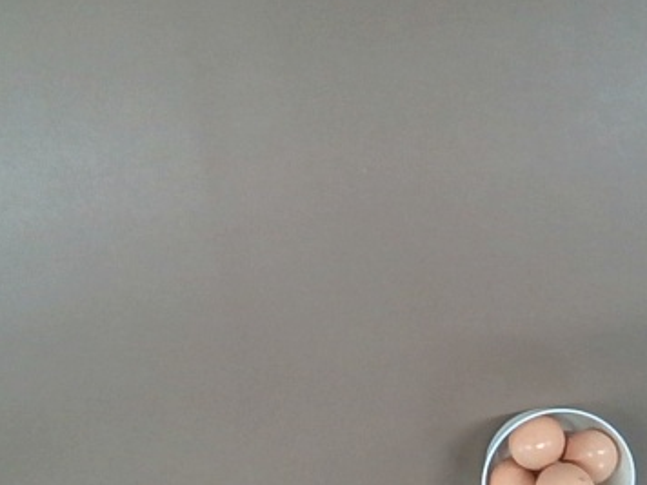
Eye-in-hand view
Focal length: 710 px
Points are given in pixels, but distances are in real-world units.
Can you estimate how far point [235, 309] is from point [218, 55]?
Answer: It comes to 20 centimetres.
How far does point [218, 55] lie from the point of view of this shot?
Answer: It's 56 centimetres away.
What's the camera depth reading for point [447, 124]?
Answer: Its depth is about 55 centimetres.
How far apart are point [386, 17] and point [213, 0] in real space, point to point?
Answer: It comes to 13 centimetres.
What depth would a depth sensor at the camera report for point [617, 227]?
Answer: 55 centimetres, roughly.
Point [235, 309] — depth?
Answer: 56 centimetres, roughly.
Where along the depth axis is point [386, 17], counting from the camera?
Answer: Somewhere near 55 centimetres.
